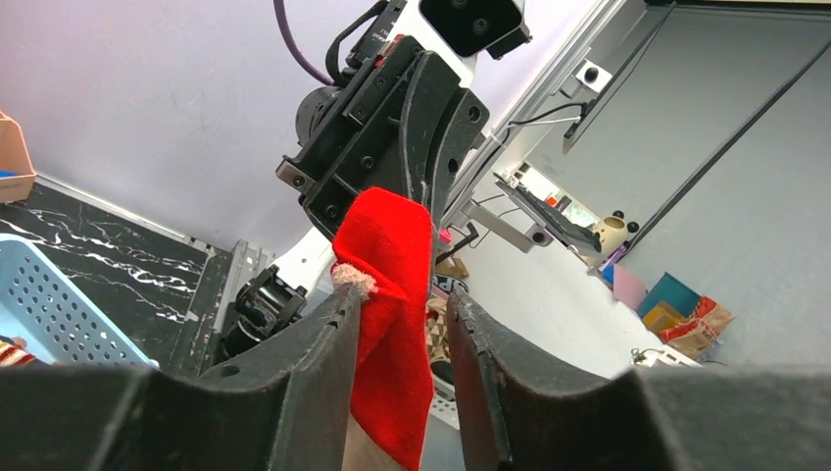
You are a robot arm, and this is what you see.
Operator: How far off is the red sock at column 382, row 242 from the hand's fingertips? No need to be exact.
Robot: 2 centimeters.
